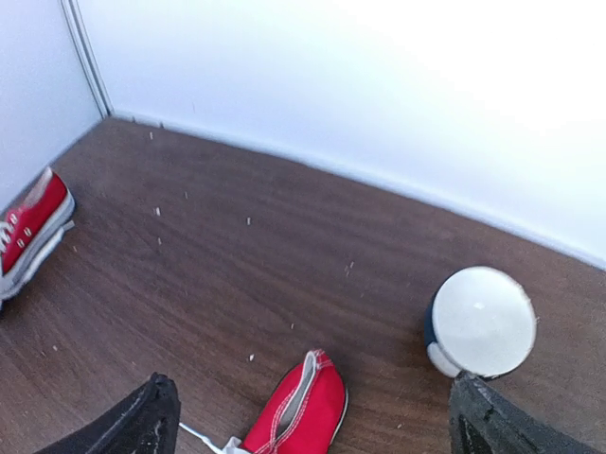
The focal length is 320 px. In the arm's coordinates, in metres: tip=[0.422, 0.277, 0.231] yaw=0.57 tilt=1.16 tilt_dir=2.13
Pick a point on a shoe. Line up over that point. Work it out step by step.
Shoe: at (299, 421)
Spot straight below the gripper: (313, 438)
Error right in the image ≈ -0.010 m
Error up in the image ≈ 0.014 m
Image right, in the arm's axes = (cos(yaw), sin(yaw)) = (cos(0.57), sin(0.57)) = (0.842, 0.540)
Image up, in the arm's axes = (-sin(yaw), cos(yaw)) = (-0.540, 0.842)
Move = error right × image right + error up × image up = -0.010 × (0.842, 0.540) + 0.014 × (-0.540, 0.842) = (-0.016, 0.006) m
Goal = tip + move = (0.422, 0.277) + (-0.016, 0.006) = (0.406, 0.283) m
Distance to move = √((-0.016)² + 0.006²) = 0.017 m
Already lined up (within 0.02 m)? 0.017 < 0.02, so yes
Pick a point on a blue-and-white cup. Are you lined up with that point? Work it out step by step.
Blue-and-white cup: at (480, 321)
Spot straight below the gripper: (313, 438)
Error right in the image ≈ 0.165 m
Error up in the image ≈ 0.093 m
Image right, in the arm's axes = (cos(yaw), sin(yaw)) = (cos(0.57), sin(0.57)) = (0.842, 0.540)
Image up, in the arm's axes = (-sin(yaw), cos(yaw)) = (-0.540, 0.842)
Move = error right × image right + error up × image up = 0.165 × (0.842, 0.540) + 0.093 × (-0.540, 0.842) = (0.089, 0.167) m
Goal = tip + move = (0.422, 0.277) + (0.089, 0.167) = (0.511, 0.444) m
Distance to move = √(0.089² + 0.167²) = 0.189 m
Lined up (within 0.02 m)? 0.189 ≥ 0.02, so no
